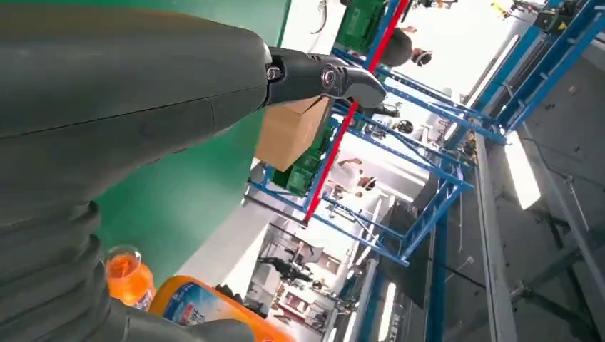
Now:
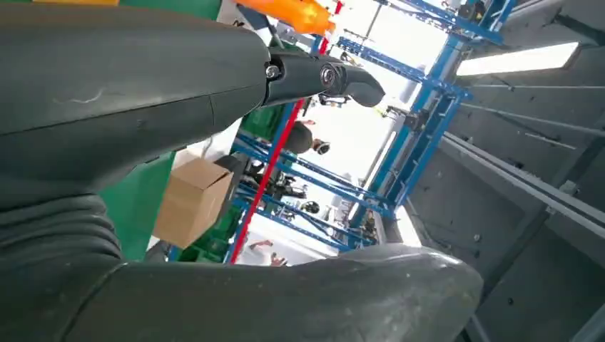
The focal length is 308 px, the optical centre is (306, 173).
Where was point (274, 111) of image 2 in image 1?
[370, 19]
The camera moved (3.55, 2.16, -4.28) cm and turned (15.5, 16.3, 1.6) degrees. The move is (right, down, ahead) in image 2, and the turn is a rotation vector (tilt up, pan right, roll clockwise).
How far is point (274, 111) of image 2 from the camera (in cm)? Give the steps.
Match in image 1: (370, 19)
Lens distortion: small
Corrected for the turn = (370, 19) rotated by (-15.5, -16.3, -1.6) degrees = (276, 114)
Shift in y = 114 - 111 = 3 px, too small to triangulate
Estimated depth ≈ 259.6 cm
